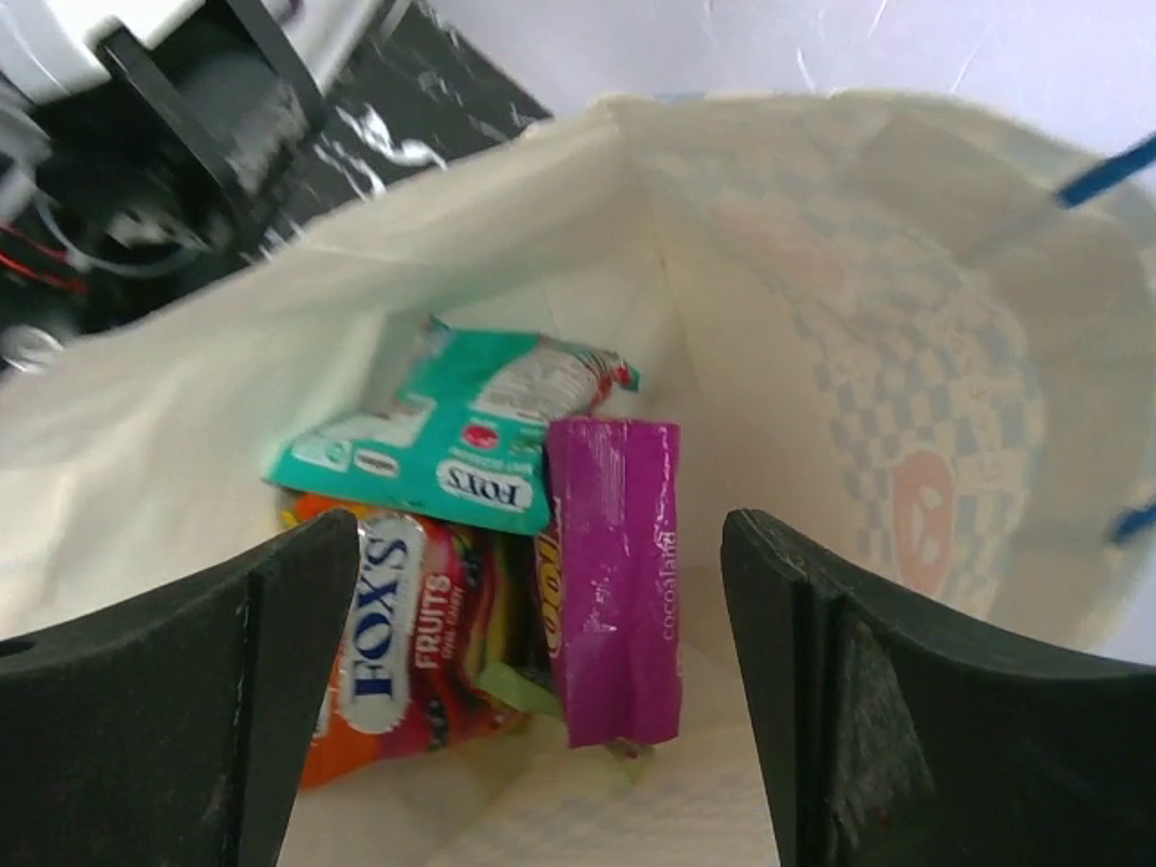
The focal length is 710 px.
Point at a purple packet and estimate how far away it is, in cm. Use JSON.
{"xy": [615, 569], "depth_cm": 28.1}
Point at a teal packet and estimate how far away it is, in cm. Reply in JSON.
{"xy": [461, 434], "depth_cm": 32.2}
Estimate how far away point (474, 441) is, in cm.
31.9
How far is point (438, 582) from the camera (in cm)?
33.2
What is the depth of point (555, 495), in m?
0.294
